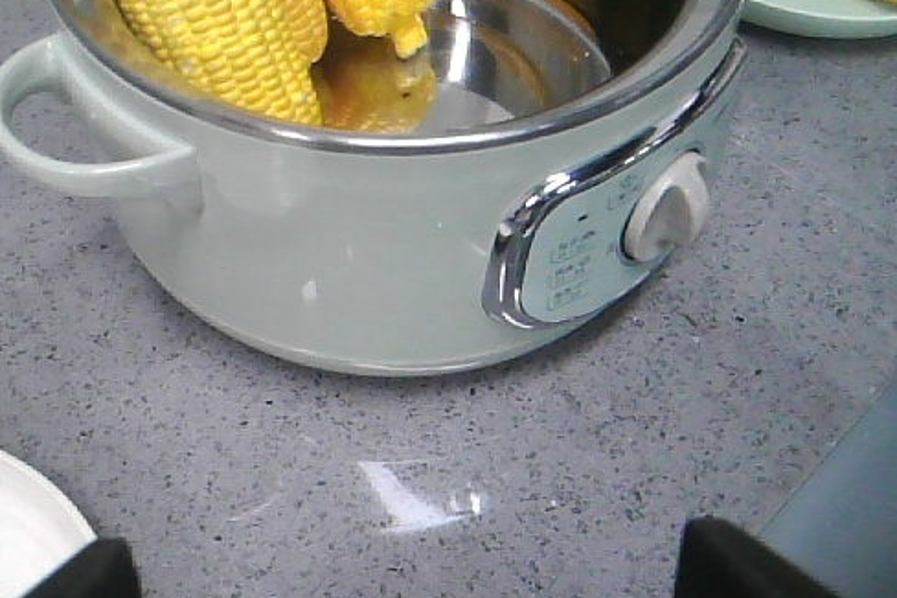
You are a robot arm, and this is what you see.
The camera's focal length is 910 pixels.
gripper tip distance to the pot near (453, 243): 17.1 cm.
